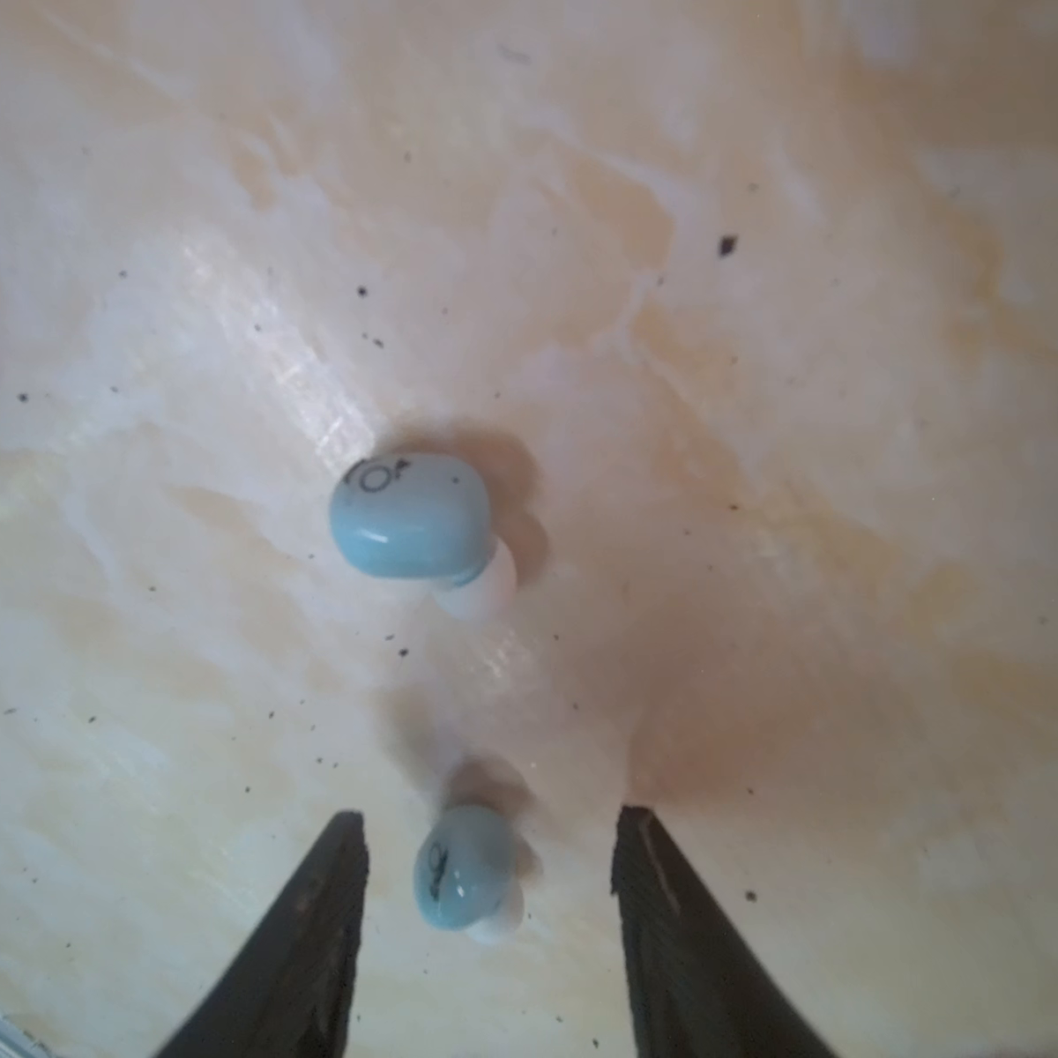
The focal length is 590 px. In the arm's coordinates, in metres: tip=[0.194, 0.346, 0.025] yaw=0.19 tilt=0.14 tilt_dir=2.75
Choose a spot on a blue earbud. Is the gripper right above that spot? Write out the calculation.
Blue earbud: pixel (462, 871)
Spot straight below the gripper: (497, 781)
Gap right in the picture ≈ -0.005 m
Gap up in the picture ≈ -0.008 m
Picture right, in the arm's axes = (cos(yaw), sin(yaw)) = (cos(0.19), sin(0.19)) = (0.982, 0.189)
Picture up, in the arm's axes = (-sin(yaw), cos(yaw)) = (-0.189, 0.982)
Move = gap right × picture right + gap up × picture up = -0.005 × (0.982, 0.189) + (-0.008) × (-0.189, 0.982) = (-0.003, -0.009) m
New position = tip + move = (0.194, 0.346) + (-0.003, -0.009) = (0.191, 0.337) m
Length of the move = √((-0.003)² + (-0.009)²) = 0.009 m
Lined up (within 0.02 m)? 0.009 < 0.02, so yes
